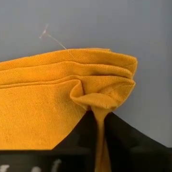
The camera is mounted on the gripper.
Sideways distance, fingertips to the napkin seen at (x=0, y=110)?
6.9 centimetres left.
